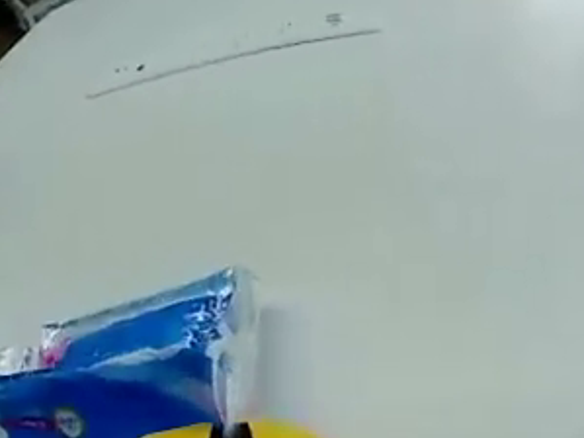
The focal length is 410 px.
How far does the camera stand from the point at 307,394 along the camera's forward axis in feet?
0.558

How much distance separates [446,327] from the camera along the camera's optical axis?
0.575 ft

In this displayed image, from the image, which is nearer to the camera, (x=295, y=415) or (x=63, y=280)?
(x=295, y=415)

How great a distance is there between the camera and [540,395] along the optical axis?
14.3 cm

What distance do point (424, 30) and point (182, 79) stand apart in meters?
0.238

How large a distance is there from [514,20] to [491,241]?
0.881 ft

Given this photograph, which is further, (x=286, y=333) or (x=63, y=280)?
(x=63, y=280)

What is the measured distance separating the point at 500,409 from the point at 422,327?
5.3 centimetres

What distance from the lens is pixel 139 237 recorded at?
25.5cm

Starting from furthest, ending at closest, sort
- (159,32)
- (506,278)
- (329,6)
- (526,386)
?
(159,32)
(329,6)
(506,278)
(526,386)

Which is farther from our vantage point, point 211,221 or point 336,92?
point 336,92

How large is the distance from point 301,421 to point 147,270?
130 mm

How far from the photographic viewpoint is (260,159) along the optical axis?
274mm

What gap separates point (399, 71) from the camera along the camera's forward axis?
0.306m

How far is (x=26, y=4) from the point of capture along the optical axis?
7.203ft

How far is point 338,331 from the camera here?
0.186 metres

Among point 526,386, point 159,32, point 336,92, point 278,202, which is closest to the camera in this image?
point 526,386

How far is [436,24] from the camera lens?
344 mm

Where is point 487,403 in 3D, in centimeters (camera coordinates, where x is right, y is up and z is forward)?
(8.6, -7.5, 14.8)

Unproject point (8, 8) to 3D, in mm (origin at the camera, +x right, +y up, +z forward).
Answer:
(-2305, 1870, 2572)

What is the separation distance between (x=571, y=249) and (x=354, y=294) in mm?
121

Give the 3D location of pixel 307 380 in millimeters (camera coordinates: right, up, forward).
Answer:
(9, -71, 174)

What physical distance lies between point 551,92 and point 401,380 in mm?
239
